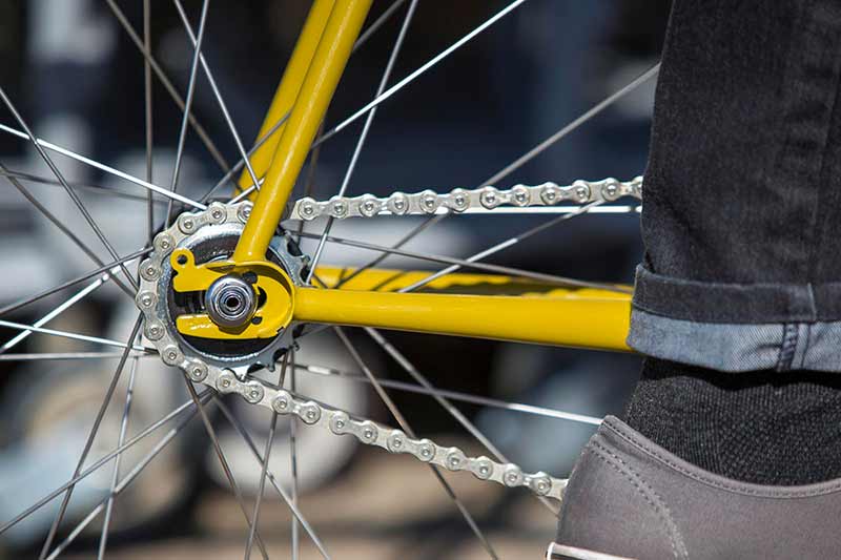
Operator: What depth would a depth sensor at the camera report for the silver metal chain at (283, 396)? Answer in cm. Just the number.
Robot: 62.1
